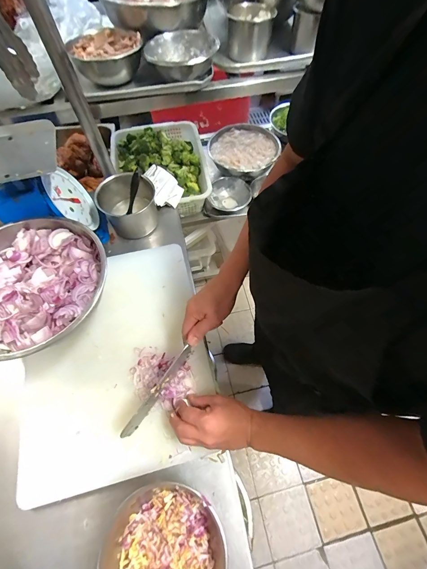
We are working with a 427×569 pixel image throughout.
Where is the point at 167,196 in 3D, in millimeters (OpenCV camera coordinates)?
(-120, -231, 708)

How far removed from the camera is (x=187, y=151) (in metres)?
1.037

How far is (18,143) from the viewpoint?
0.522m

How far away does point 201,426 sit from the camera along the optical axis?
404 mm

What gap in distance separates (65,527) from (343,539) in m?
1.098

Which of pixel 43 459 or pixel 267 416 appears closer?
pixel 267 416

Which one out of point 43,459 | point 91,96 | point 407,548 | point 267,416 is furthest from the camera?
point 407,548

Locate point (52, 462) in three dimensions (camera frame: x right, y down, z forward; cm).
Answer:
(-26.8, 29.9, 45.4)

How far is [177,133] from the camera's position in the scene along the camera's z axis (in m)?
1.109

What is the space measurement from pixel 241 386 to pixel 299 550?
61.5cm

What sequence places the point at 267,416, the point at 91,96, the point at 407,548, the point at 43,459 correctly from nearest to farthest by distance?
the point at 267,416
the point at 43,459
the point at 91,96
the point at 407,548

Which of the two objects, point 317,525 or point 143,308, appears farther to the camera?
point 317,525

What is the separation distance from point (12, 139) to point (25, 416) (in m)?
0.522

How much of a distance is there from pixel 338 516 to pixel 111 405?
3.638ft

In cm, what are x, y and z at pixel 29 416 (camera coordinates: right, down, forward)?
(-33.5, 24.1, 49.5)

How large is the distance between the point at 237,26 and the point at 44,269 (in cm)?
70.4

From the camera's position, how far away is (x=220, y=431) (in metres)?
0.404

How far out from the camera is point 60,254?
0.542 metres

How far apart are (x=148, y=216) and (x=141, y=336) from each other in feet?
0.920

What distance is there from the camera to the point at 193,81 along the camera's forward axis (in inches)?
23.48

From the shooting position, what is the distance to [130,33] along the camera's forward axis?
61.7 cm

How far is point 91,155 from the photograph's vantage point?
1.014 metres

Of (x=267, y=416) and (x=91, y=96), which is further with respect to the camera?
(x=91, y=96)
